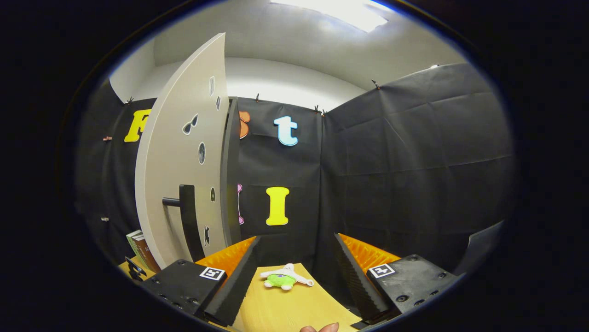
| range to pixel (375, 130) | 154 millimeters |
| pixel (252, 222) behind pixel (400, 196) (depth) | 70 millimeters |
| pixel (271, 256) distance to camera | 196 millimeters |
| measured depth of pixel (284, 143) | 220 millimeters |
